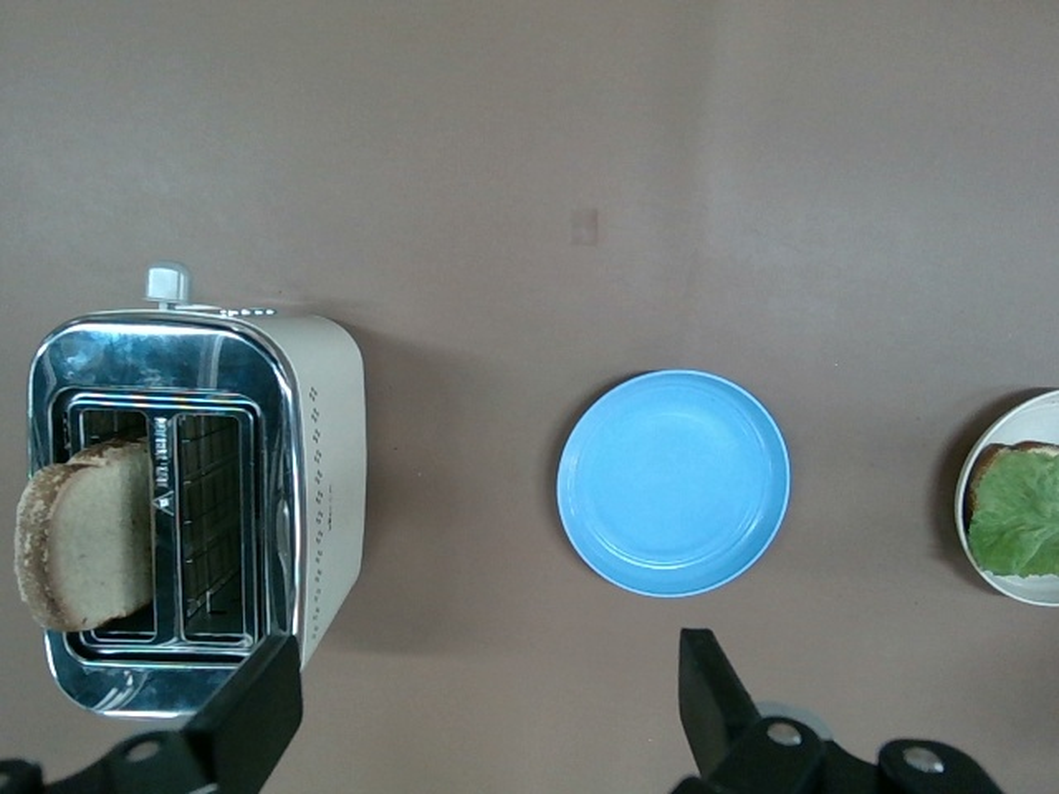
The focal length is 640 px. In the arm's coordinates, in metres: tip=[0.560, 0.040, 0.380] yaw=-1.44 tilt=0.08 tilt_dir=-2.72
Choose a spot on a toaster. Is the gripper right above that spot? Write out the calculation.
Toaster: pixel (323, 478)
Going straight down, the gripper lands at: (512, 403)
Error right in the image: about -0.120 m
Error up in the image: about -0.024 m
Image right, in the arm's axes = (cos(yaw), sin(yaw)) = (cos(-1.44), sin(-1.44)) = (0.130, -0.991)
Image up, in the arm's axes = (-sin(yaw), cos(yaw)) = (0.991, 0.130)
Move = error right * image right + error up * image up = -0.120 * (0.130, -0.991) + (-0.024) * (0.991, 0.130) = (-0.039, 0.116) m
Target = tip + move = (0.560, 0.040) + (-0.039, 0.116) = (0.521, 0.156) m
Length of the move = sqrt((-0.039)^2 + 0.116^2) = 0.122 m
Lined up (within 0.02 m)? 0.122 >= 0.02, so no
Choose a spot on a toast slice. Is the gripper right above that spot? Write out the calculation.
Toast slice: pixel (83, 533)
Going straight down, the gripper lands at: (512, 403)
Error right in the image: about -0.229 m
Error up in the image: about -0.031 m
Image right, in the arm's axes = (cos(yaw), sin(yaw)) = (cos(-1.44), sin(-1.44)) = (0.130, -0.991)
Image up, in the arm's axes = (-sin(yaw), cos(yaw)) = (0.991, 0.130)
Move = error right * image right + error up * image up = -0.229 * (0.130, -0.991) + (-0.031) * (0.991, 0.130) = (-0.060, 0.223) m
Target = tip + move = (0.560, 0.040) + (-0.060, 0.223) = (0.500, 0.263) m
Length of the move = sqrt((-0.060)^2 + 0.223^2) = 0.231 m
Lined up (within 0.02 m)? 0.231 >= 0.02, so no
